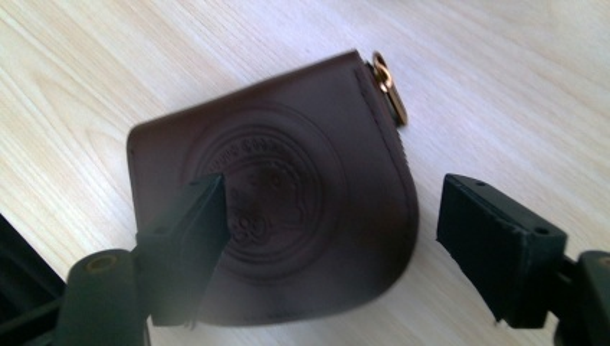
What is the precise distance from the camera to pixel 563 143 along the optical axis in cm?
11.8

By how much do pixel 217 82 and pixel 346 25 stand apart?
0.062 meters

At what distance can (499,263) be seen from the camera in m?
0.071

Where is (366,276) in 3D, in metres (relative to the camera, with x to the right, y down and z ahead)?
(0.020, 0.034, 0.104)

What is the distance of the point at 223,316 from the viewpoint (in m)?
0.118

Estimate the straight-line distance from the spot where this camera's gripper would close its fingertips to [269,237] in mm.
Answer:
26

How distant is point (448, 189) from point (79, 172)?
17.1 centimetres

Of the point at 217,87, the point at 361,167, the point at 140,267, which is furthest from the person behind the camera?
the point at 217,87

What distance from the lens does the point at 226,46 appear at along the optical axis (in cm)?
14.1

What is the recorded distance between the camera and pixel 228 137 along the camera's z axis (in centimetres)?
11.0

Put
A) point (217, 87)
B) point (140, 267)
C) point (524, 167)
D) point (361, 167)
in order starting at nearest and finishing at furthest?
point (140, 267) < point (361, 167) < point (524, 167) < point (217, 87)

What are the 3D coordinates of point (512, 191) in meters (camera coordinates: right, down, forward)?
(0.082, 0.007, 0.122)

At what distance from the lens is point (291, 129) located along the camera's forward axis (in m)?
0.105

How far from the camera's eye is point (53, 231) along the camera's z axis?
0.536ft

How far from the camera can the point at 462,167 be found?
12.6 cm

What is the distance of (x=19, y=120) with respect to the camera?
16.4cm

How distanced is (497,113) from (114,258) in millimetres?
135

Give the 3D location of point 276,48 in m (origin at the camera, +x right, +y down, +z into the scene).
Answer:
(-0.012, -0.054, 0.137)

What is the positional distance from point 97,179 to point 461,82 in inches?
6.89

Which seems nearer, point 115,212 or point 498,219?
point 498,219

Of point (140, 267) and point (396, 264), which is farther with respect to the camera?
point (396, 264)

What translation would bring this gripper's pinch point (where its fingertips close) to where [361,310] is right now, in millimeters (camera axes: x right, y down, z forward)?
(16, 54, 24)

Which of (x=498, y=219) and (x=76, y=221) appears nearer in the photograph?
(x=498, y=219)

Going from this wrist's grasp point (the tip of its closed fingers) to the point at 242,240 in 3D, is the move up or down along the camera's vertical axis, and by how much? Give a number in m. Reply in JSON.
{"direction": "down", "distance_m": 0.017}

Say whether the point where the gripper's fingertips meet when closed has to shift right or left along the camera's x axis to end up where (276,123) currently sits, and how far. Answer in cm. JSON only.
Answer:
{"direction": "left", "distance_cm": 1.8}

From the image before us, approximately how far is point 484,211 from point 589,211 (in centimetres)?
7.8
